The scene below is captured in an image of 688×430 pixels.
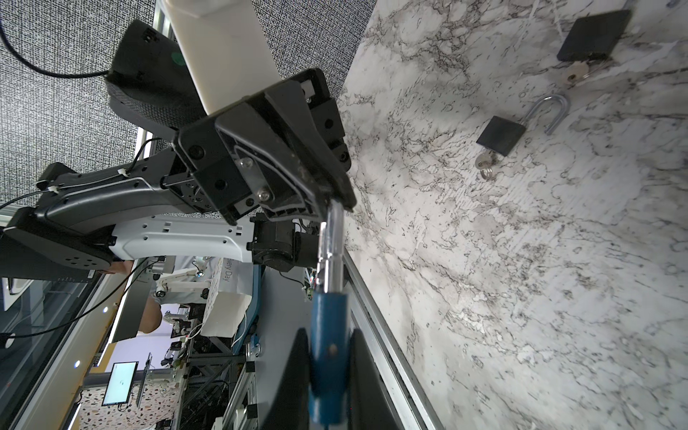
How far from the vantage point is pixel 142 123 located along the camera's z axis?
19.5 cm

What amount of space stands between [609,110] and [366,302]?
309 millimetres

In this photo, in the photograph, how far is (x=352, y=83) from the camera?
1.833 ft

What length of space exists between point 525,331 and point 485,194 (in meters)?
0.116

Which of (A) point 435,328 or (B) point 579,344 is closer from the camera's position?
(B) point 579,344

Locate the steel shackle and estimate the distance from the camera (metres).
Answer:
(330, 238), 0.087 metres

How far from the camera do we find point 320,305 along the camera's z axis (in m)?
0.077

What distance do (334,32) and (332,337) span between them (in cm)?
69.8

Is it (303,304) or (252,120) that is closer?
(252,120)

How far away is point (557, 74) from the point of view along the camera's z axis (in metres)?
0.210

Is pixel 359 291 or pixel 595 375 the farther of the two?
pixel 359 291

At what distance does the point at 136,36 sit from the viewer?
0.166m

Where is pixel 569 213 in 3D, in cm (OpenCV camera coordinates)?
(18.0, 0.5, 18.2)

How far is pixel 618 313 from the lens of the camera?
0.152 m

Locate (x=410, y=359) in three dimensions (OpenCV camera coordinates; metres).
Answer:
(0.087, 0.162, 0.271)

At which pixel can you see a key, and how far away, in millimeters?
[486, 164], 236 millimeters

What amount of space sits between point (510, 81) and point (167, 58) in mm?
310

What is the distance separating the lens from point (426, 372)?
9.96 inches

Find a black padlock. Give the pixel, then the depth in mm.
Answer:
(501, 134), 229 mm

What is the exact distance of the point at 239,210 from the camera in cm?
16.7
